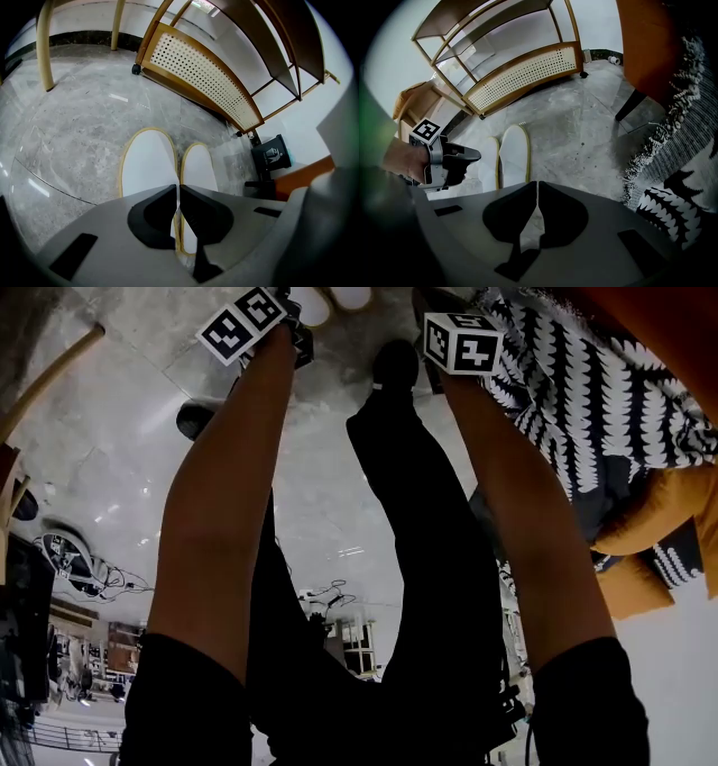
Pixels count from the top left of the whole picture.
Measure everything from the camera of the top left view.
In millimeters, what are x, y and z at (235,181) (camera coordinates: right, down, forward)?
(235, 158, 296)

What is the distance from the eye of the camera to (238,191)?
28.4 cm

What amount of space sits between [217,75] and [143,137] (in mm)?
301

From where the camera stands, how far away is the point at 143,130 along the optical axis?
179 millimetres

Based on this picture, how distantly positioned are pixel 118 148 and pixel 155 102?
16.6 centimetres

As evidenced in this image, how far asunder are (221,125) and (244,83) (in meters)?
0.422

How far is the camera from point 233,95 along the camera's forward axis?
0.901ft

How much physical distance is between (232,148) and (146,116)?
40.8cm

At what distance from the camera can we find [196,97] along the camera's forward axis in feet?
1.006

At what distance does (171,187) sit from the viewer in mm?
96

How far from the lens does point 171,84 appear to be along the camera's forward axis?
0.277 metres

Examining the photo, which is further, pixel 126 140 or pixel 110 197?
pixel 126 140

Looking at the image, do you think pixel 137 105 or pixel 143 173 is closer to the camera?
pixel 143 173

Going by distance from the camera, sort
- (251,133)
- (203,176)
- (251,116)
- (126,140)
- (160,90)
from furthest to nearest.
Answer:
(251,133)
(251,116)
(160,90)
(203,176)
(126,140)

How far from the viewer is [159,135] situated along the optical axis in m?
0.189

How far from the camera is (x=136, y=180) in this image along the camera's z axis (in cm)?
13.8

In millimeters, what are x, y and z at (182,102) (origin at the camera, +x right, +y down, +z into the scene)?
(15, -160, 308)
